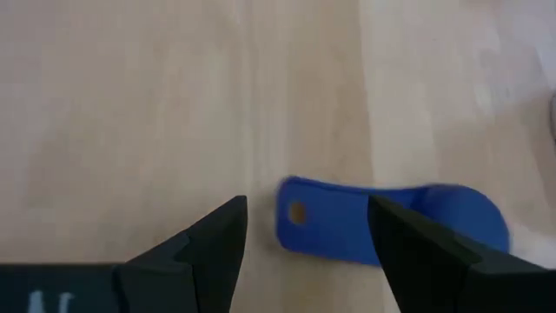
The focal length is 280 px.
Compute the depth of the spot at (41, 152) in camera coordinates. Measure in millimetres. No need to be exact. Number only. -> 99
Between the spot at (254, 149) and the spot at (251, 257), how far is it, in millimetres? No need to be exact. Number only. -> 46
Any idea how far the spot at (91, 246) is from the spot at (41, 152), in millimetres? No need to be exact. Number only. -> 38
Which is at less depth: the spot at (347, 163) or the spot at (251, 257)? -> spot at (251, 257)
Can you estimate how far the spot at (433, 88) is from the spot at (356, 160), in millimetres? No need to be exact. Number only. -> 87
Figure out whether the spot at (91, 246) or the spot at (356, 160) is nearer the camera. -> spot at (91, 246)
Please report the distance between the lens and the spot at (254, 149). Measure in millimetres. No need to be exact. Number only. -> 127
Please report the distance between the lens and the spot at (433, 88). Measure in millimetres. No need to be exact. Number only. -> 184
